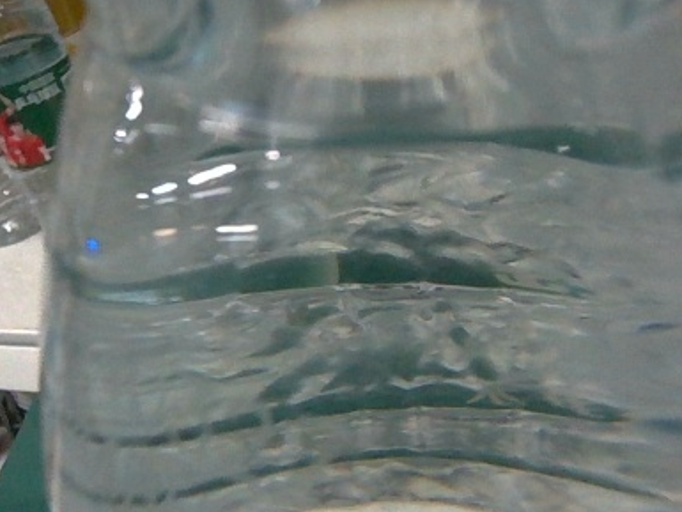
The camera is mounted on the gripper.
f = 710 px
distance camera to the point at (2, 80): 16 in
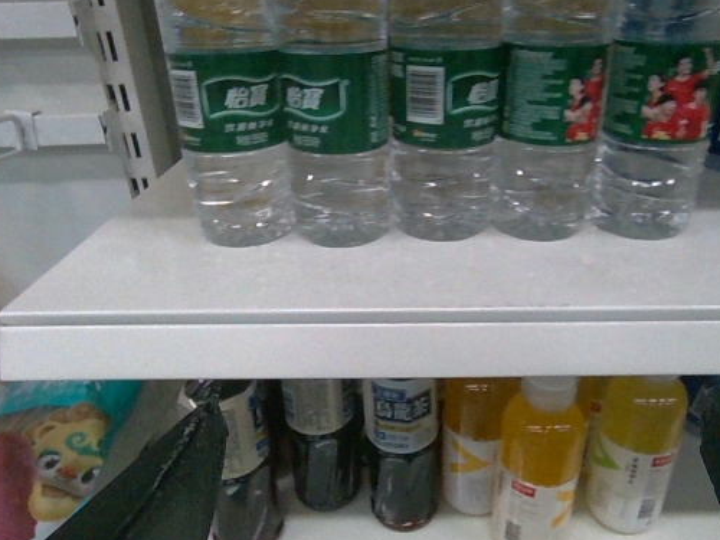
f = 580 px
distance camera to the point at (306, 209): 14 in
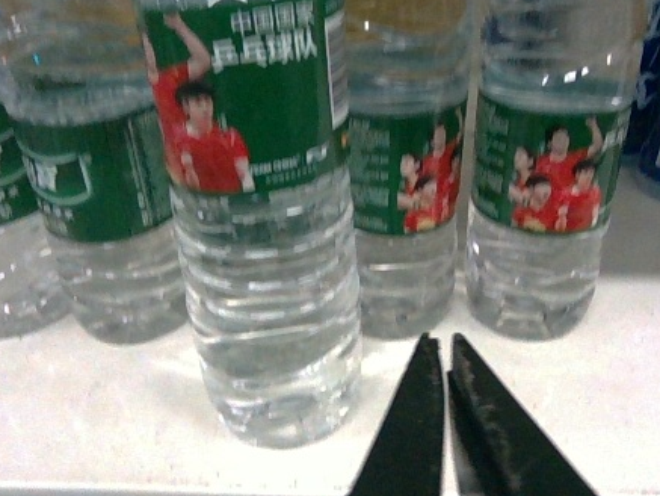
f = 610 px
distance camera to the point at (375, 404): 10 in
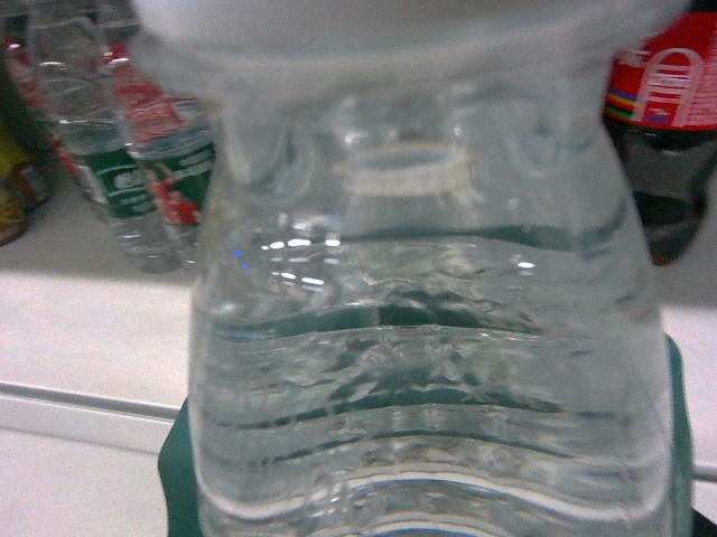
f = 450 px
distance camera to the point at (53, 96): 12 in
